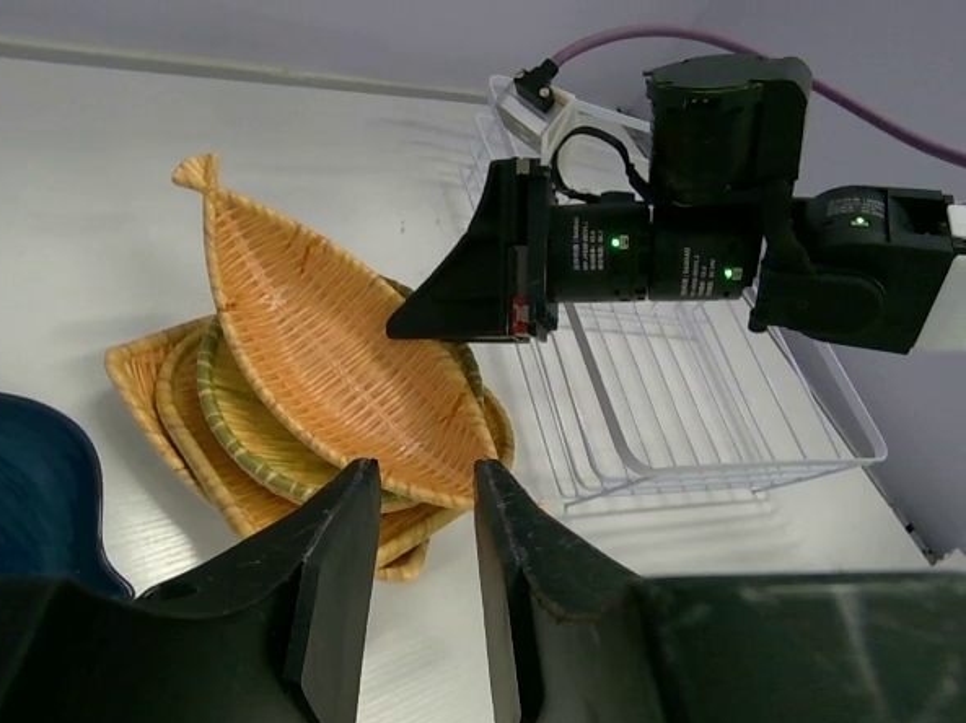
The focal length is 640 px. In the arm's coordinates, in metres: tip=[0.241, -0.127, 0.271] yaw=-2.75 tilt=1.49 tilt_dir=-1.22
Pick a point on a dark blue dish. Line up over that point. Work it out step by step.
Dark blue dish: at (12, 471)
Going straight down, the gripper lands at: (240, 674)
Gap right in the picture ≈ -0.138 m
Gap up in the picture ≈ 0.090 m
Picture right, in the arm's axes = (cos(yaw), sin(yaw)) = (cos(-2.75), sin(-2.75)) = (-0.924, -0.382)
Picture up, in the arm's axes = (-sin(yaw), cos(yaw)) = (0.382, -0.924)
Move = gap right × picture right + gap up × picture up = -0.138 × (-0.924, -0.382) + 0.090 × (0.382, -0.924) = (0.162, -0.030) m
New position = tip + move = (0.241, -0.127) + (0.162, -0.030) = (0.403, -0.157) m
Distance to move = √(0.162² + (-0.030)²) = 0.165 m
Lined up already (within 0.02 m)? 0.165 ≥ 0.02, so no
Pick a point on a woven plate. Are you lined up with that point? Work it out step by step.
Woven plate: at (305, 310)
Going straight down, the gripper lands at: (240, 674)
Gap right in the picture ≈ -0.004 m
Gap up in the picture ≈ 0.214 m
Picture right, in the arm's axes = (cos(yaw), sin(yaw)) = (cos(-2.75), sin(-2.75)) = (-0.924, -0.382)
Picture up, in the arm's axes = (-sin(yaw), cos(yaw)) = (0.382, -0.924)
Move = gap right × picture right + gap up × picture up = -0.004 × (-0.924, -0.382) + 0.214 × (0.382, -0.924) = (0.085, -0.196) m
New position = tip + move = (0.241, -0.127) + (0.085, -0.196) = (0.326, -0.323) m
Distance to move = √(0.085² + (-0.196)²) = 0.214 m
Lined up (within 0.02 m)? 0.214 ≥ 0.02, so no
